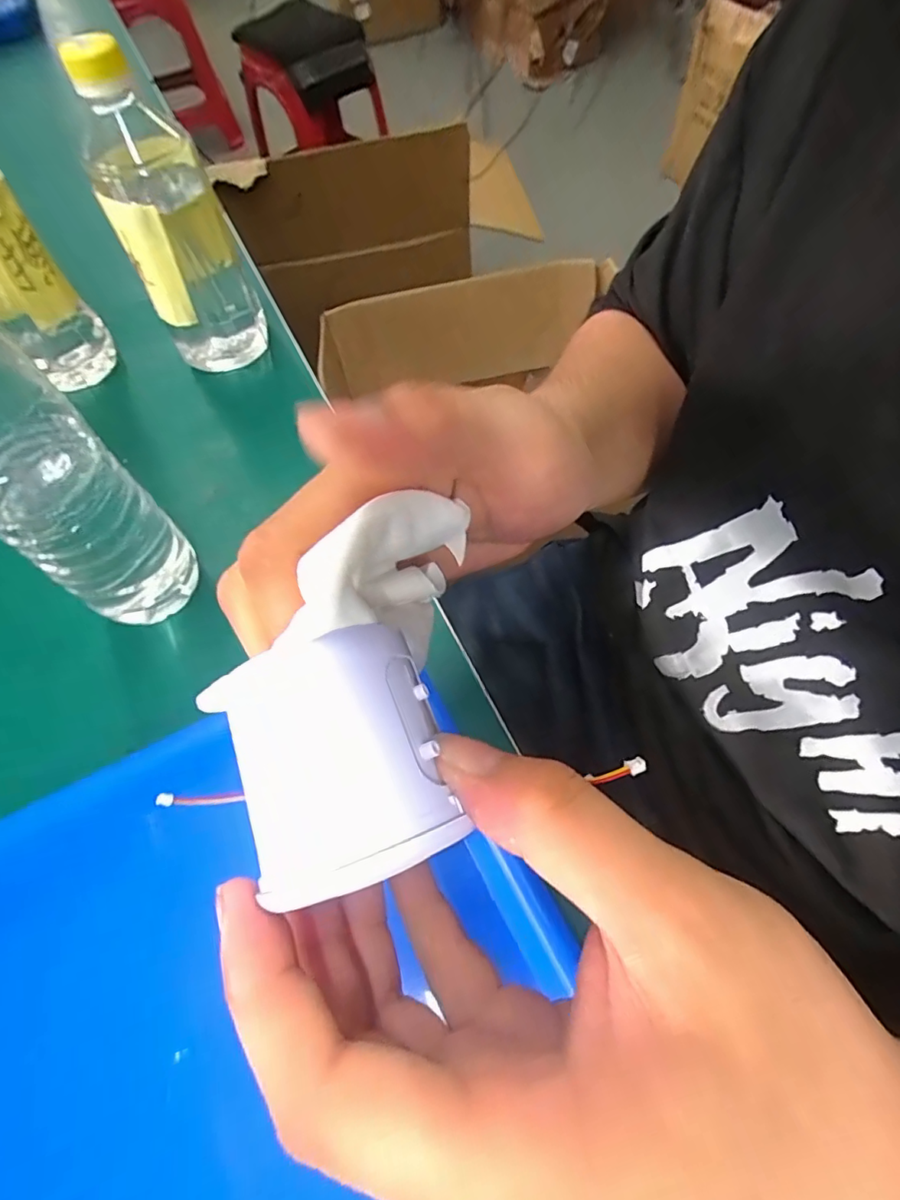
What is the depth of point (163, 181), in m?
0.332
